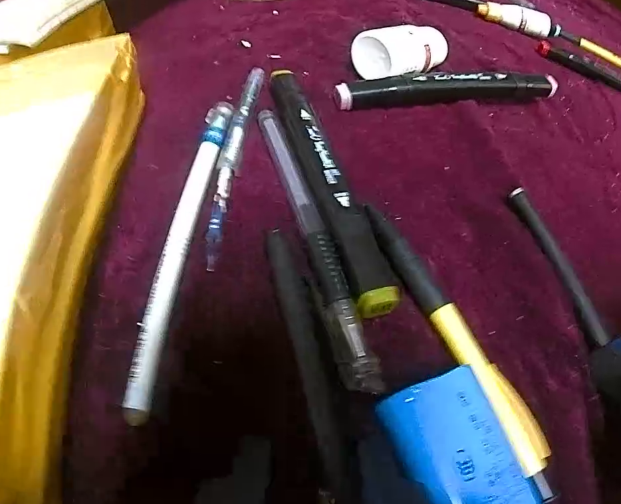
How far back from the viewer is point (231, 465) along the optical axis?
0.11 meters

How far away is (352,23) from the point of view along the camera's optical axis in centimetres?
27.8

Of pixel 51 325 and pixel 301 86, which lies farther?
pixel 301 86

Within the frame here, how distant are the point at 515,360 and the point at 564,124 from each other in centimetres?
19.0

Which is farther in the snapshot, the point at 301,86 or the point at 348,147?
the point at 301,86

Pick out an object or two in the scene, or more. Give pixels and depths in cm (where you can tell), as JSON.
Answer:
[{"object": "clear pen", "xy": [310, 240]}, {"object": "gold tray", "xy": [52, 215], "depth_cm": 11.3}, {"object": "blue battery pack", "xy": [464, 459], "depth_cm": 10.1}, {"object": "white bottle", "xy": [398, 52], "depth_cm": 20.4}, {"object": "white pen", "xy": [171, 267], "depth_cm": 14.6}, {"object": "slim black pen", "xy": [305, 333], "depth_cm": 13.2}]

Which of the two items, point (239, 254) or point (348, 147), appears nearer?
point (239, 254)

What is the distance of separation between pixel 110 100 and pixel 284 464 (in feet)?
0.54

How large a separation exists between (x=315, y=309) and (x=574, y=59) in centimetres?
34.1

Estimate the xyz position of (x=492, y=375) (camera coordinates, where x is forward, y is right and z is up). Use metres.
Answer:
(0.125, 0.062, -0.040)

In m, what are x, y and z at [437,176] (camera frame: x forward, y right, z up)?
(0.185, 0.059, 0.037)

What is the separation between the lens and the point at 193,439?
0.379ft

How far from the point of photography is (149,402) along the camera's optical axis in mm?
121

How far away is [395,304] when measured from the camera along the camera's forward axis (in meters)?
0.14

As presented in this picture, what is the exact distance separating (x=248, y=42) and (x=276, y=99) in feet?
0.29

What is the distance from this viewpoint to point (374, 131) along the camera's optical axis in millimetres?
201

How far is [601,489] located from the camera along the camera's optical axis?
107 mm

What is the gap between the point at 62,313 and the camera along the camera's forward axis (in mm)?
114
